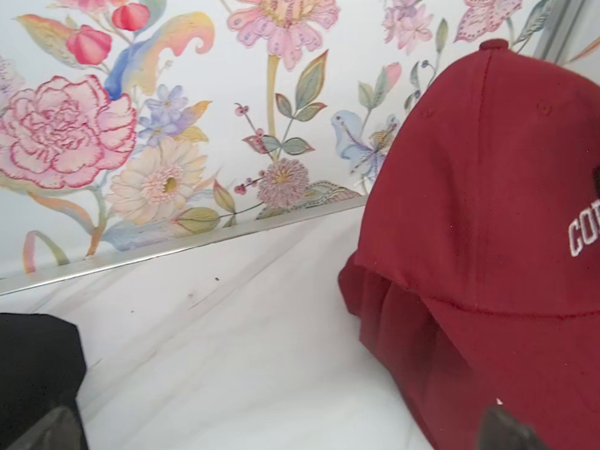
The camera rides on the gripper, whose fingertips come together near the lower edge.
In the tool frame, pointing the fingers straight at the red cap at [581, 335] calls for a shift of 13.9 centimetres to the right and 4.8 centimetres down.
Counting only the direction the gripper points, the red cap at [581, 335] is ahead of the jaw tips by 7.9 centimetres.
